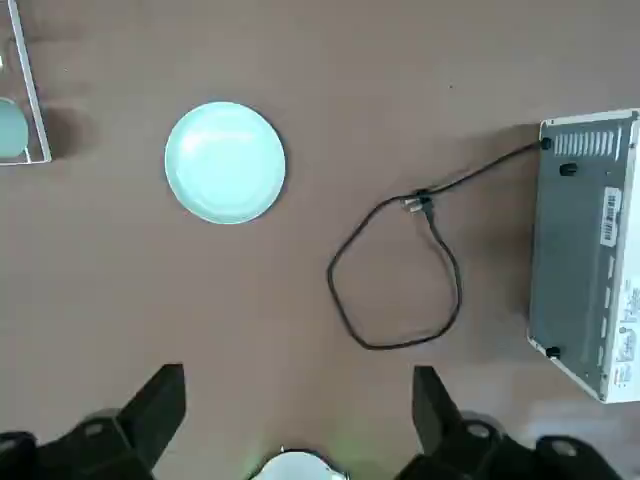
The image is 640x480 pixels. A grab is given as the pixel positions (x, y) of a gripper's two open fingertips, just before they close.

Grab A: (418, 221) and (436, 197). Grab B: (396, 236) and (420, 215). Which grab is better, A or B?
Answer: A

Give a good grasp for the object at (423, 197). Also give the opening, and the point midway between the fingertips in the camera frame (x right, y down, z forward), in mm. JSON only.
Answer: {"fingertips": [[416, 215], [437, 200]], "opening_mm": 41, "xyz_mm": [171, -61, 630]}

